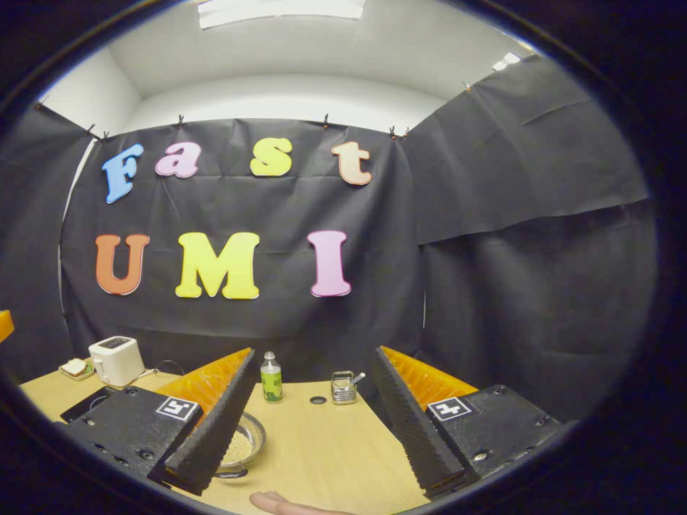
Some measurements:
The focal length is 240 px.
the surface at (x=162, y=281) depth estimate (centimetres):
73.1
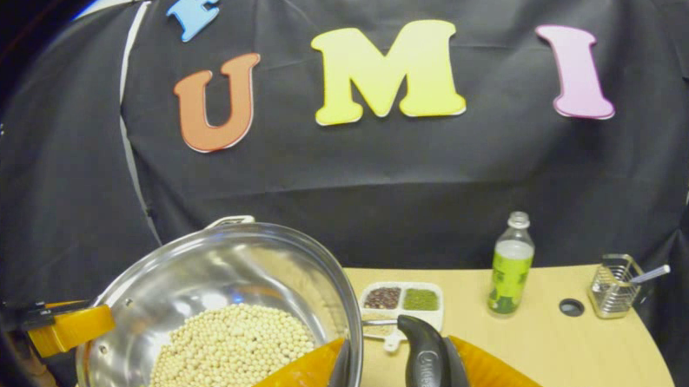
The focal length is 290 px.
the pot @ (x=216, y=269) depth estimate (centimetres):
25.3
